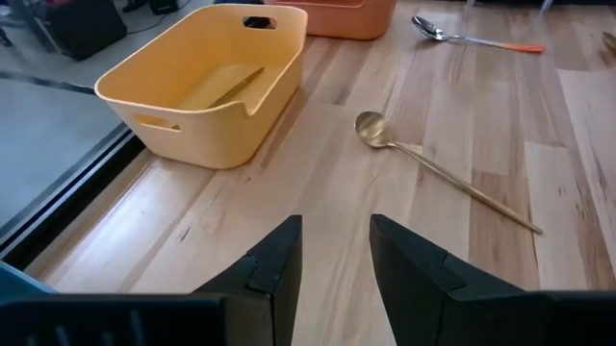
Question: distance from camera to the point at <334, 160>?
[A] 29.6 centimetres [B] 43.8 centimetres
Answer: A

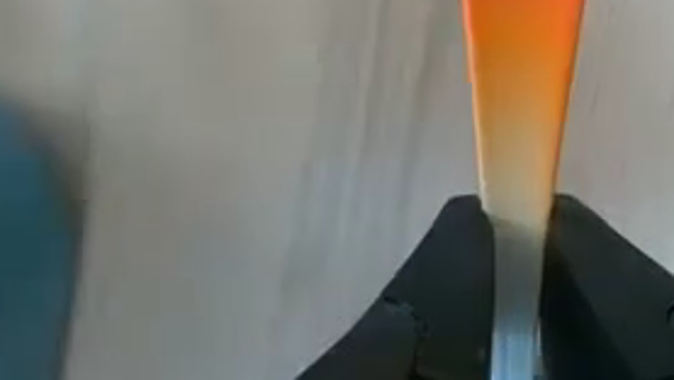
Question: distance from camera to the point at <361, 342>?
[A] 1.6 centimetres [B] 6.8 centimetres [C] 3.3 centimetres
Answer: B

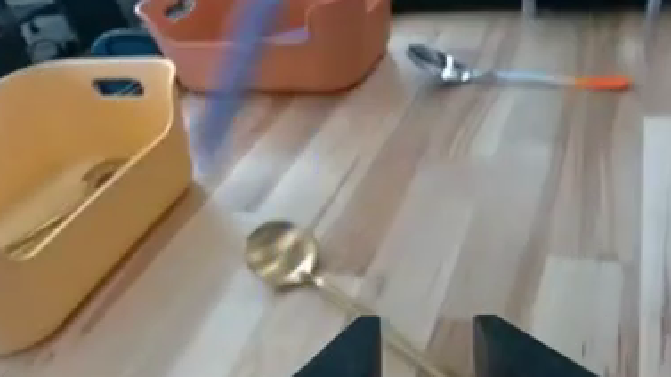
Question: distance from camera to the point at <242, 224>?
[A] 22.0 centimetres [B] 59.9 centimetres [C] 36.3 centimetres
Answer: C

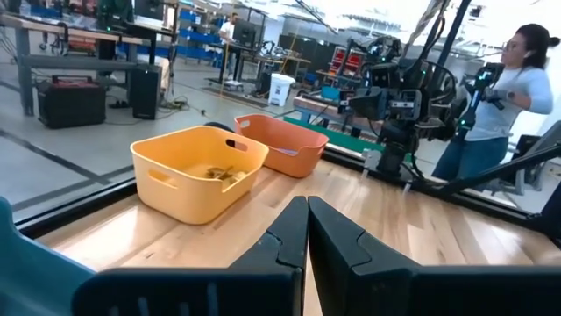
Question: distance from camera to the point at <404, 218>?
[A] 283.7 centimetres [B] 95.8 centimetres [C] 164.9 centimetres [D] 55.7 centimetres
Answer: D

